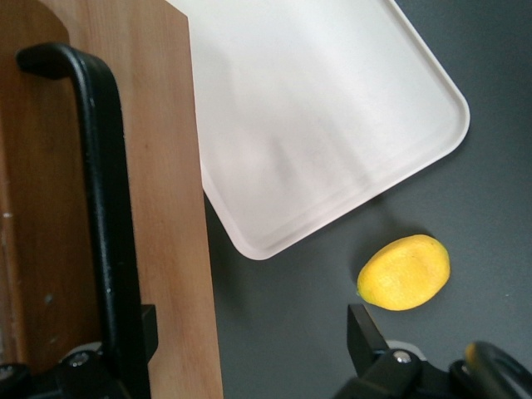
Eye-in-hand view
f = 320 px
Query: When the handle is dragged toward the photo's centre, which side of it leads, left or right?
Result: right
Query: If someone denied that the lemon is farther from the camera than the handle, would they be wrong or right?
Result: wrong
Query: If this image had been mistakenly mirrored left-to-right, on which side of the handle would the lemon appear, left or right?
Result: left
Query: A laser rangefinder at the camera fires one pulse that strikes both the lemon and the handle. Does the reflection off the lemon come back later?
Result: yes
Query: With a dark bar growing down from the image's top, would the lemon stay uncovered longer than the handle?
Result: yes
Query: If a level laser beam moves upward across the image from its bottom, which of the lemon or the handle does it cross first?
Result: the lemon
